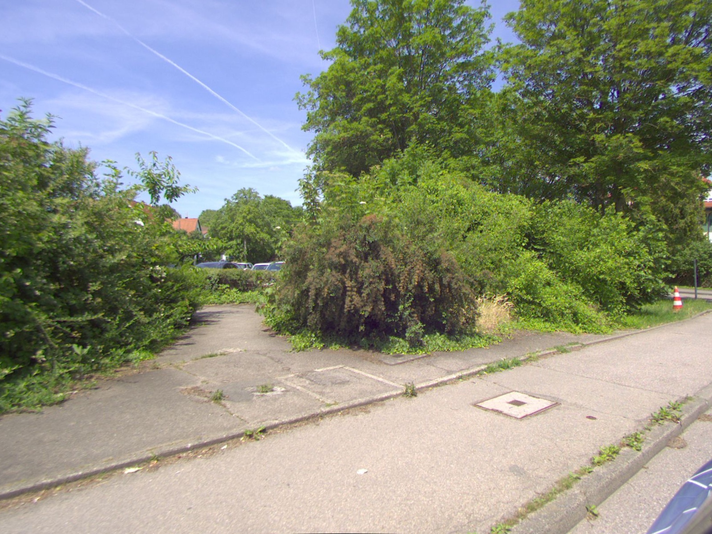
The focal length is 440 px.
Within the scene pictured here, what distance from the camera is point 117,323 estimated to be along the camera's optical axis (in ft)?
20.4

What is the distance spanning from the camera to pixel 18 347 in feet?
15.4

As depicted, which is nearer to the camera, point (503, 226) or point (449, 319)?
point (449, 319)

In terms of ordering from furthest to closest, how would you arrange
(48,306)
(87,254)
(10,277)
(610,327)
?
(610,327)
(87,254)
(48,306)
(10,277)

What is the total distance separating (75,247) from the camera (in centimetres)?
564

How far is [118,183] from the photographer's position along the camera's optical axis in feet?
27.8

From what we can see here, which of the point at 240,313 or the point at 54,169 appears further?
the point at 240,313

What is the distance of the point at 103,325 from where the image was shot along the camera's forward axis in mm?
5680

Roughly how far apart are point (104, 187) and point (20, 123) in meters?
2.08

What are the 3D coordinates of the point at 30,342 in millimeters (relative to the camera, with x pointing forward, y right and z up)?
(4901, -3664, -824)

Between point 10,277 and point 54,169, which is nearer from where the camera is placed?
point 10,277

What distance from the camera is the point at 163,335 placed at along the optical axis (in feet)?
23.7

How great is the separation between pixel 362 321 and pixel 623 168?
17561 mm

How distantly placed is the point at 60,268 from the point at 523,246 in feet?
32.9

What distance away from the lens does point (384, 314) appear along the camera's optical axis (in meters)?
6.23

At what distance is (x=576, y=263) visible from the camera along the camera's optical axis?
10.6 metres

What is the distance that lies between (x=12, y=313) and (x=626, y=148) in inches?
700

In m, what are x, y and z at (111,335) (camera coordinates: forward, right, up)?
(5.66, -3.17, -0.86)

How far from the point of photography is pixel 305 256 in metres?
6.23

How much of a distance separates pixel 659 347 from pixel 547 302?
2.02 m

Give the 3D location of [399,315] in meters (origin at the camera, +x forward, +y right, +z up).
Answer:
(6.40, 0.63, -0.67)

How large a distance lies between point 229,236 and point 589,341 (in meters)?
71.3

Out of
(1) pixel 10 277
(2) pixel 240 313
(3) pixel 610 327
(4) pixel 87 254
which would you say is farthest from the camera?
(2) pixel 240 313
